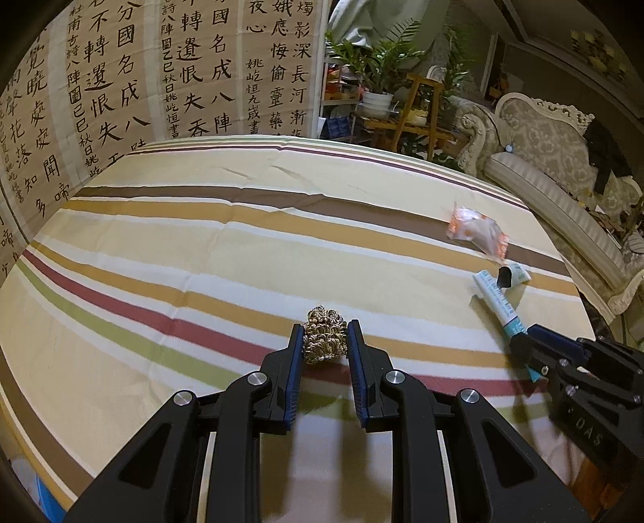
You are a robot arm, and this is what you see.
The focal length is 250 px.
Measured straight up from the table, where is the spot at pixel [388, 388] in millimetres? It's 53 millimeters up.
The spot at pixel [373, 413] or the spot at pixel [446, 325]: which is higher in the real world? It's the spot at pixel [373, 413].
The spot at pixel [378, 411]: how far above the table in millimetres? Its height is 54 millimeters.
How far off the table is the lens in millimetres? The camera is at 129 millimeters.
